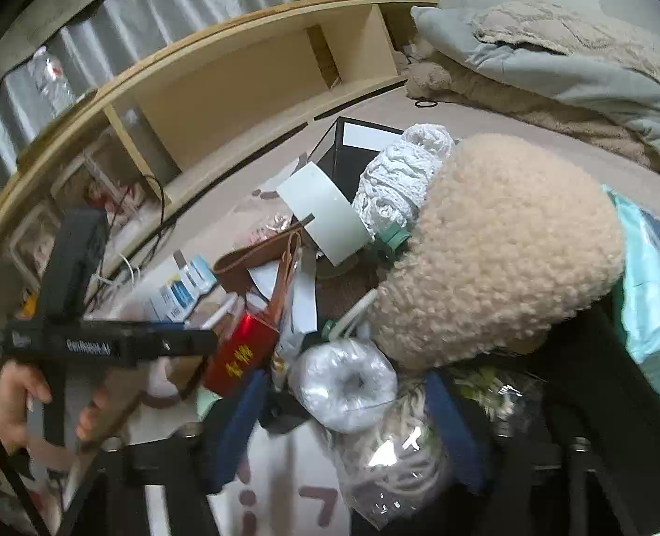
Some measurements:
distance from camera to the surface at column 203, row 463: 5.9 centimeters
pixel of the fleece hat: column 498, row 252
